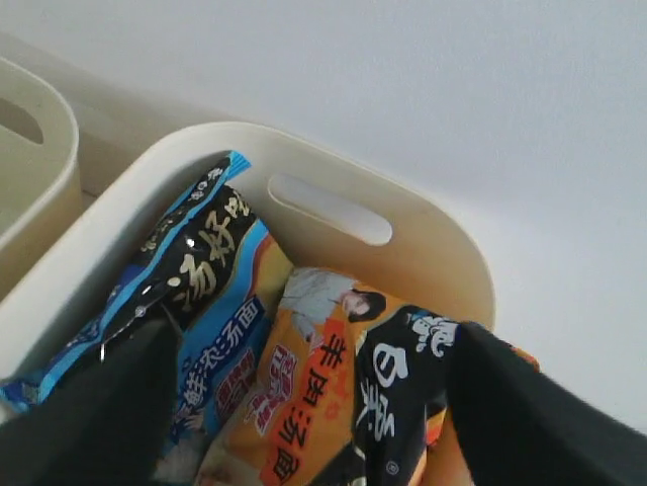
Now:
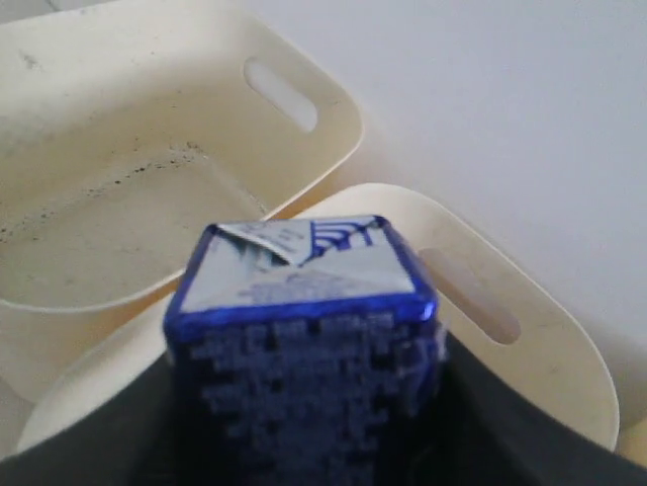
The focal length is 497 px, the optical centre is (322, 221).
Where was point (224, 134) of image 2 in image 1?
out of view
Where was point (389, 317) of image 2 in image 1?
moved
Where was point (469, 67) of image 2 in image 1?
out of view
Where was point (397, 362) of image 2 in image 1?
moved
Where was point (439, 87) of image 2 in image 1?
out of view
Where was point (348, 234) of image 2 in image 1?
moved
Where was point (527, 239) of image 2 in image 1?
[47, 29]
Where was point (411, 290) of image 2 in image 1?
moved
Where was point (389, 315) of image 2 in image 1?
moved
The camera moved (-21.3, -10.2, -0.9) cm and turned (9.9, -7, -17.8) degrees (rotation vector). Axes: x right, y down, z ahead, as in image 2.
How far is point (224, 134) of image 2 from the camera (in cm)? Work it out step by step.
In image 1: out of view, so can't triangulate
Depth ≈ 42.5 cm
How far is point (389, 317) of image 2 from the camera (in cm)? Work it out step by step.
In image 1: it moved, so can't triangulate
Depth ≈ 7.8 cm
